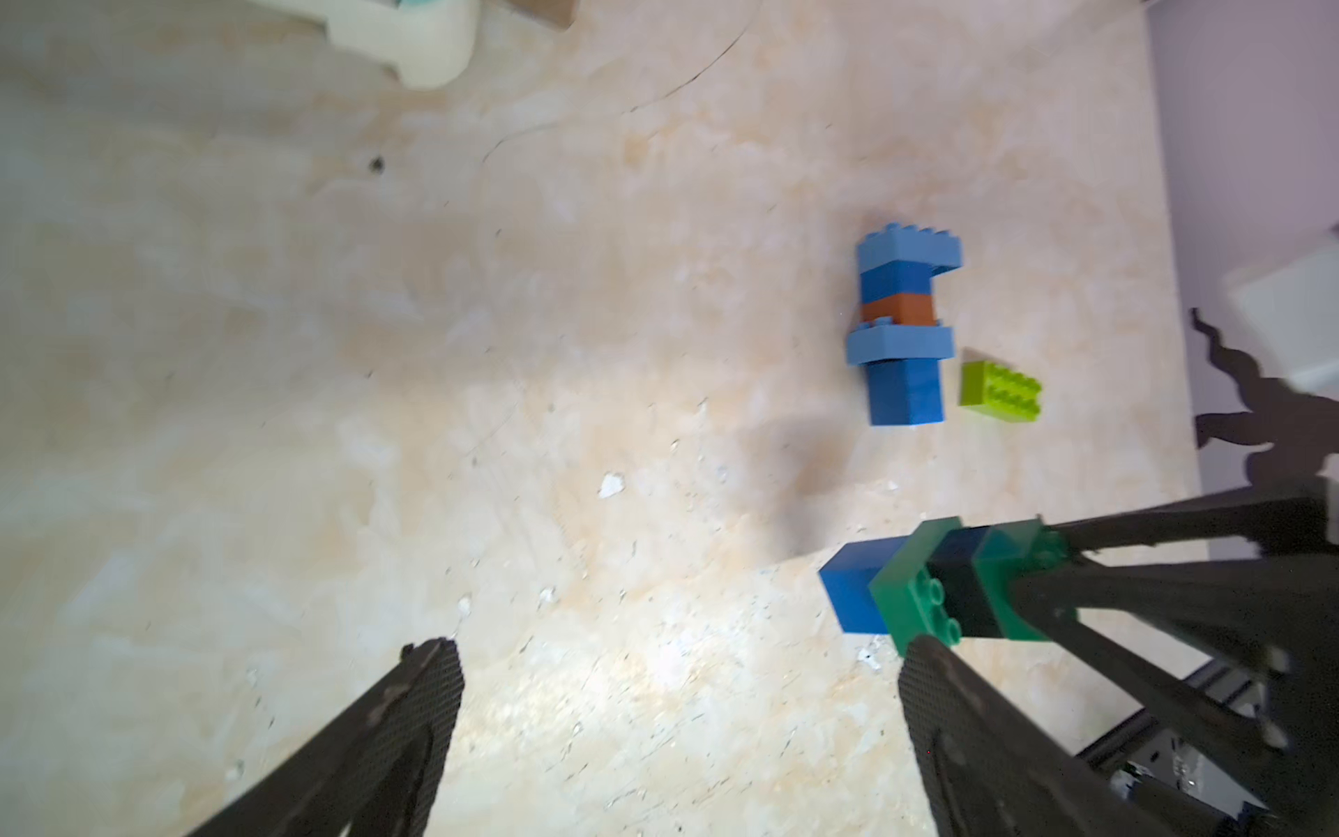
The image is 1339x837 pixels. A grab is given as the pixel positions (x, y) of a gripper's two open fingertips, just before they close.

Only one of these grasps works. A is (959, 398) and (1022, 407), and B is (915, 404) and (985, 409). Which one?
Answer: A

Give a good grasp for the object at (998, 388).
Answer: [[997, 435], [1005, 361]]

